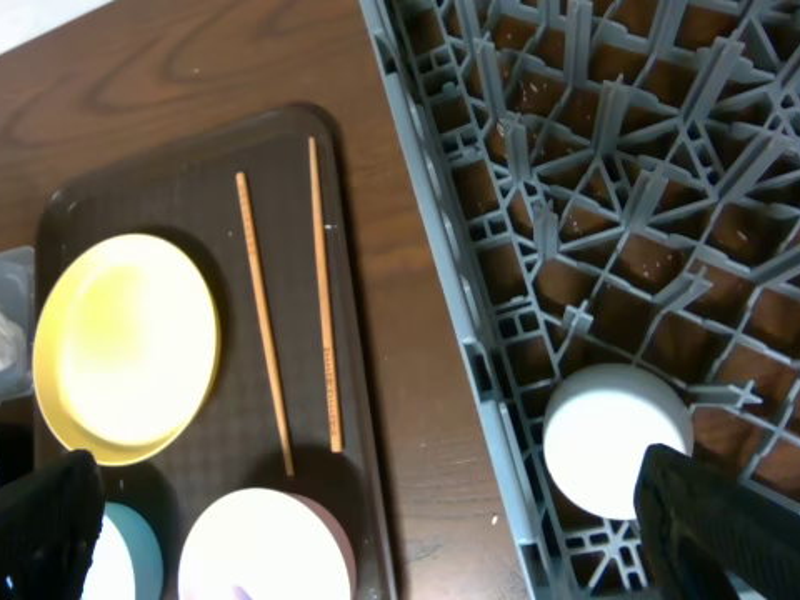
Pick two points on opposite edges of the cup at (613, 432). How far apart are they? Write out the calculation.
Actual size ≈ 7.1 cm
Endpoints: (560, 492), (661, 379)
Size in the image = √((661 - 560)² + (492 - 379)²) = 152 px
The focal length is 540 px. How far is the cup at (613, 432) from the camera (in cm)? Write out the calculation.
Depth = focal length × actual size / size in the image = 540 × 7.1 / 152 = 25.2 cm
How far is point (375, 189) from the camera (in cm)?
40.4
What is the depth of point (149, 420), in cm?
43.1
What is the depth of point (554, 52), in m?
0.37
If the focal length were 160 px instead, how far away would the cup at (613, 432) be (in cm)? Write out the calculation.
Depth = focal length × actual size / size in the image = 160 × 7.1 / 152 = 7.5 cm
